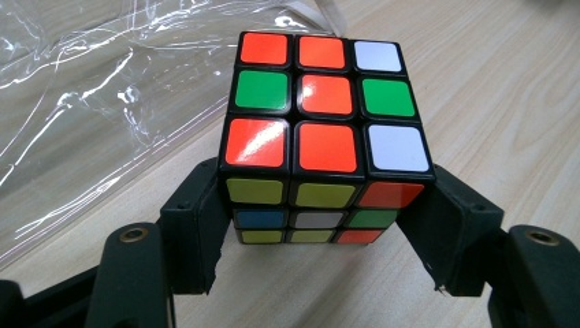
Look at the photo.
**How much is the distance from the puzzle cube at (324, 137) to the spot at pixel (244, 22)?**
around 15.1 centimeters

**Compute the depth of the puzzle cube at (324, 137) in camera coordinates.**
around 7.5 centimeters

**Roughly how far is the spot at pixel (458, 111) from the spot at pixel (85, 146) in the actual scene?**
around 19.7 centimeters

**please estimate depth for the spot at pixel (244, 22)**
around 19.3 centimeters

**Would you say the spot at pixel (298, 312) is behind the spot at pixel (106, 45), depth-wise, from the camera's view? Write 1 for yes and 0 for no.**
0

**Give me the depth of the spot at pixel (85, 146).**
around 13.7 centimeters

